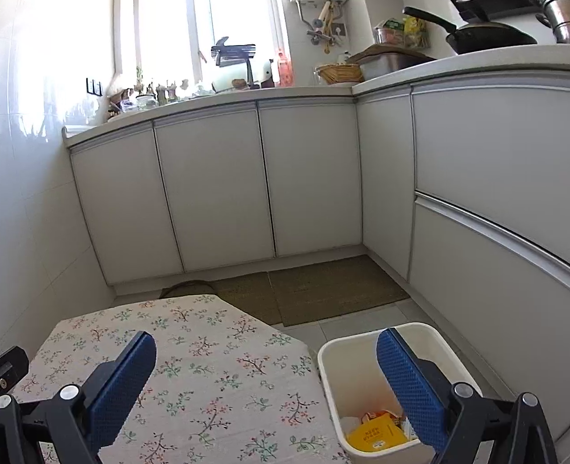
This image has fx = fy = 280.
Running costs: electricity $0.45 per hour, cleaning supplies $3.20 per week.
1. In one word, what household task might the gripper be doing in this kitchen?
Tidying
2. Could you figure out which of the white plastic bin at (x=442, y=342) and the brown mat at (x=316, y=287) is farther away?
The brown mat
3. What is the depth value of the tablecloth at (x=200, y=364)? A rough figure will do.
0.40 m
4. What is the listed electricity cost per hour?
The electricity cost is $0.45 per hour.
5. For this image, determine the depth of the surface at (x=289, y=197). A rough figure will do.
1.10 m
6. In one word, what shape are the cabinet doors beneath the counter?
Rectangular
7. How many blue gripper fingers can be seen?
Two fingers
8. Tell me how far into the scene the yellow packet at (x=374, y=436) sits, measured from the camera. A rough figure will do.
0.35 m
